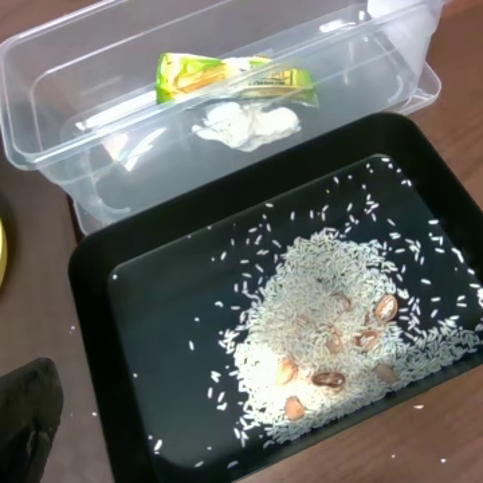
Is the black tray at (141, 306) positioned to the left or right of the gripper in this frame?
Left, as far as I can tell.
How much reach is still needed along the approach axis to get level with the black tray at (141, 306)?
19.8cm ahead.
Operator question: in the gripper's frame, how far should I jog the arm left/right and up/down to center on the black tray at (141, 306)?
Go 9.5cm to the left and 10.6cm down.
